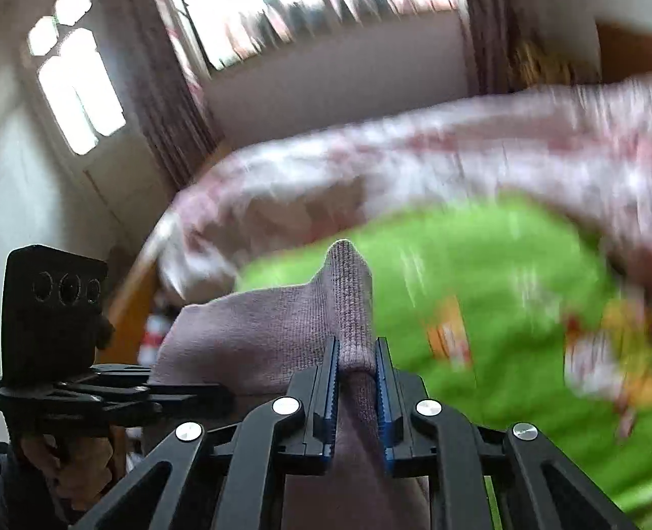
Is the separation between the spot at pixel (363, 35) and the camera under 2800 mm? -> Yes
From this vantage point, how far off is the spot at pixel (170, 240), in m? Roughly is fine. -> 0.77 m
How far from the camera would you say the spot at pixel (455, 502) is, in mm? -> 42 mm
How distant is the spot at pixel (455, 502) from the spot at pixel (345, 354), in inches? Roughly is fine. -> 3 in
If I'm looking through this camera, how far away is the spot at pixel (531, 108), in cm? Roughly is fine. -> 69 cm
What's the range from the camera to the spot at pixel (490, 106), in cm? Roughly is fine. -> 75 cm
